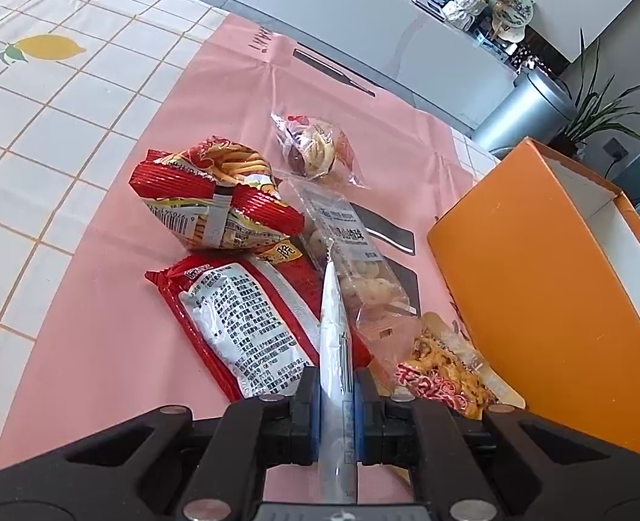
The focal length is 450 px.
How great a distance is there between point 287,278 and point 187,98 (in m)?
0.171

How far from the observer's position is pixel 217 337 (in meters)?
0.198

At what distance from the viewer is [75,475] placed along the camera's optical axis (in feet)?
0.205

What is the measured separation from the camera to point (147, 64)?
307 mm

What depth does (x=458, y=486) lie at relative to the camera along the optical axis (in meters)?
0.064

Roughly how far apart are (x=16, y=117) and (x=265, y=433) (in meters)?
0.248

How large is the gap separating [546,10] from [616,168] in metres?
1.062

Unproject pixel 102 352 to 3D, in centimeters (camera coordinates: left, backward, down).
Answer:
(9.5, -17.8, 3.9)

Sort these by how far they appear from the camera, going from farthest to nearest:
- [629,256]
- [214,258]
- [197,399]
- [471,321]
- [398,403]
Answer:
[629,256]
[471,321]
[214,258]
[197,399]
[398,403]

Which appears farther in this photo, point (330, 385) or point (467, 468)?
point (330, 385)

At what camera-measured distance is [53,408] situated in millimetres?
153

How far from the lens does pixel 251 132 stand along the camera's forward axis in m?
0.318

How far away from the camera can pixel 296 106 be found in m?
0.366

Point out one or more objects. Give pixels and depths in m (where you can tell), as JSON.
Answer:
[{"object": "thin silver packet", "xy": [336, 334], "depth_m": 0.134}, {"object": "clear ball pack", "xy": [359, 261]}, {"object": "nut pack", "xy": [447, 373], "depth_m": 0.233}, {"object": "orange box", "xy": [553, 285], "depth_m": 0.254}, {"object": "red bag", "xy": [243, 327], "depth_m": 0.197}, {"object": "pink mat", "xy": [110, 327], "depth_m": 0.187}]

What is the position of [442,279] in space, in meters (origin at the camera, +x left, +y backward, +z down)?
(-0.092, -0.330, 0.014)

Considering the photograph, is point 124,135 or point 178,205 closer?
point 178,205

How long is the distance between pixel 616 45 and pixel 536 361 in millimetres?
2081

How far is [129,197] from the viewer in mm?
233
